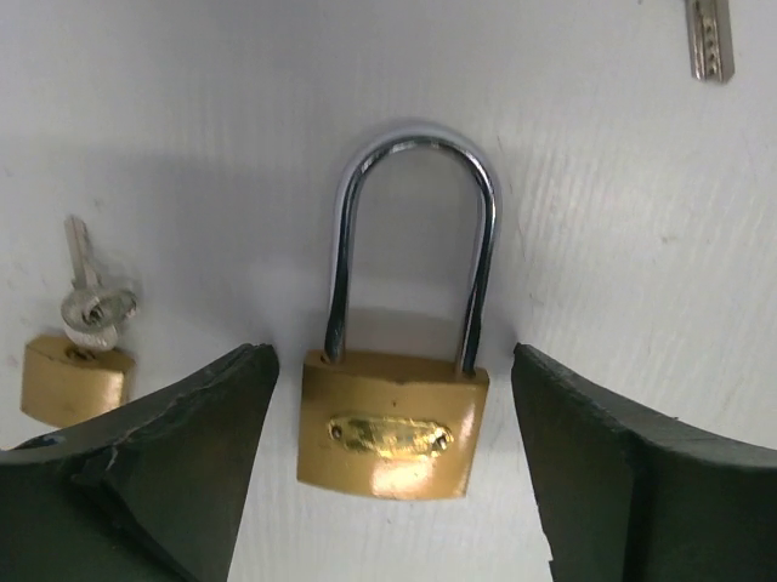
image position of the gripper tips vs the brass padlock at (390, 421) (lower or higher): higher
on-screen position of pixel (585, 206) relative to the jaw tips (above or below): above
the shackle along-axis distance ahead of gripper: 3.5 cm
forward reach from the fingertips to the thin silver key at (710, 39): 4.7 cm
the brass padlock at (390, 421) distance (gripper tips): 2.1 cm
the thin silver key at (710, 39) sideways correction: right: 8.2 cm
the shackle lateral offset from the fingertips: right: 1.1 cm
